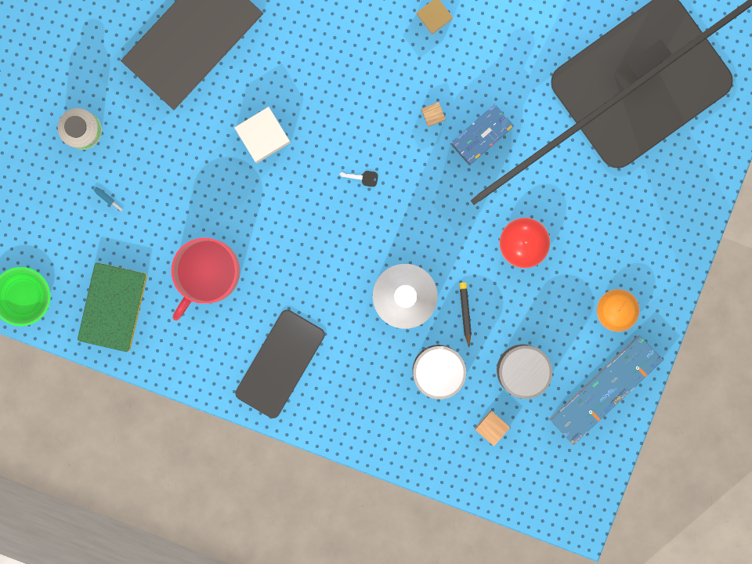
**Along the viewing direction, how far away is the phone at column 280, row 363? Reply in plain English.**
About 4.89 metres from the camera.

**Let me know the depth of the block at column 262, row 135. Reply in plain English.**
4.84 metres or so.

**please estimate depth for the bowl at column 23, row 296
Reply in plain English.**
It's 4.89 metres away.

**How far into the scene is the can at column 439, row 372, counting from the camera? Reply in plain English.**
I'd say 4.79 metres.

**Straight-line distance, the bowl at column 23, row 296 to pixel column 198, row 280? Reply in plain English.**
Roughly 0.25 metres in a straight line.

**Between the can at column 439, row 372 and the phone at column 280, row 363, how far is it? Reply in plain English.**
Around 0.25 metres.

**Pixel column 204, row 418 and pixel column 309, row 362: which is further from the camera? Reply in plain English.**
That's pixel column 204, row 418.

